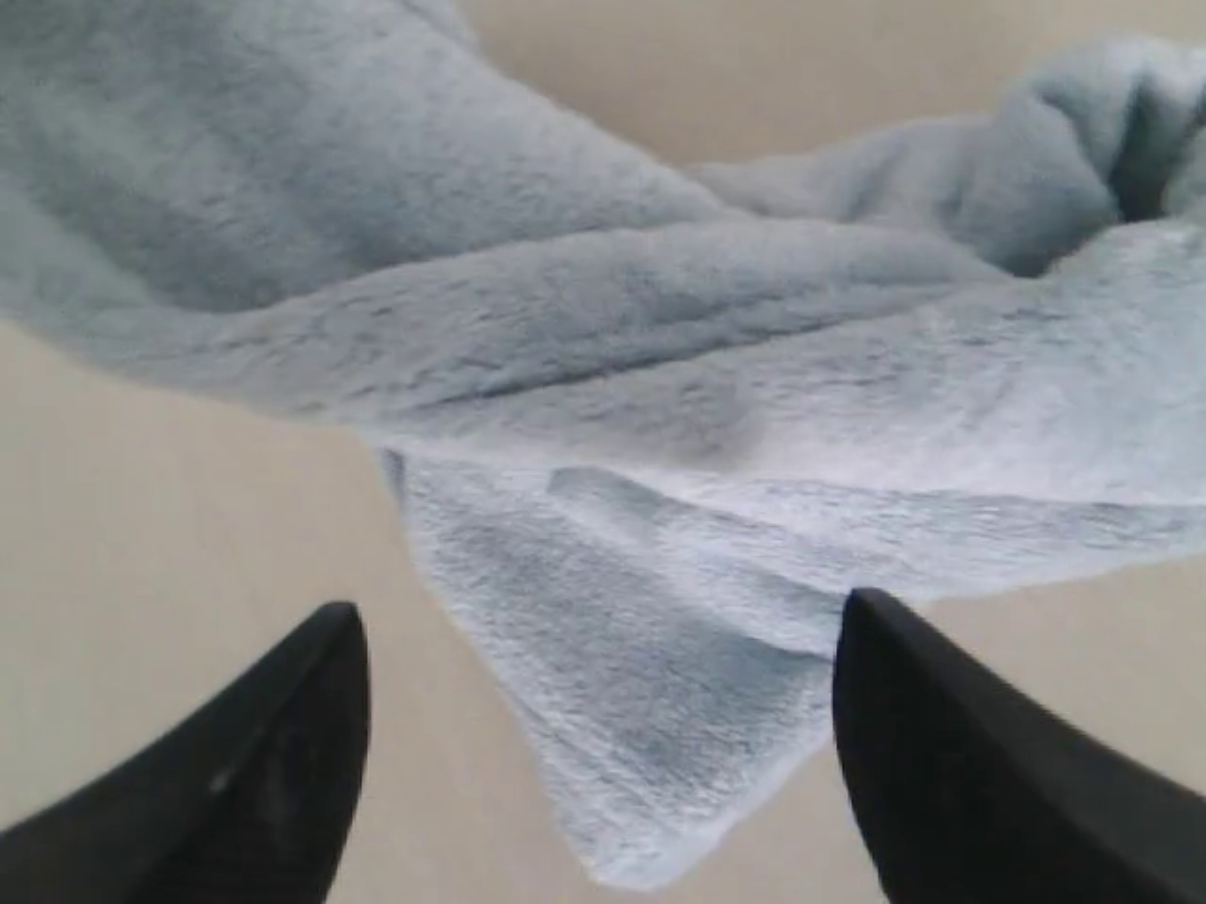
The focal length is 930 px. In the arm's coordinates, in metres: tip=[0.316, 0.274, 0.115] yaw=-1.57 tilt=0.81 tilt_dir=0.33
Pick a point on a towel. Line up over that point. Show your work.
Towel: pixel (973, 443)
Going straight down, the gripper lands at: (733, 724)
Offset right in the image ≈ 0.055 m
Offset up in the image ≈ 0.046 m
Image right, in the arm's axes = (cos(yaw), sin(yaw)) = (cos(-1.57), sin(-1.57)) = (0.001, -1.000)
Image up, in the arm's axes = (-sin(yaw), cos(yaw)) = (1.000, 0.001)
Move = offset right × image right + offset up × image up = 0.055 × (0.001, -1.000) + 0.046 × (1.000, 0.001) = (0.046, -0.055) m
New position = tip + move = (0.316, 0.274) + (0.046, -0.055) = (0.362, 0.219) m
Length of the move = √(0.046² + (-0.055)²) = 0.072 m
Lined up before the move (within 0.02 m)? 0.072 ≥ 0.02, so no
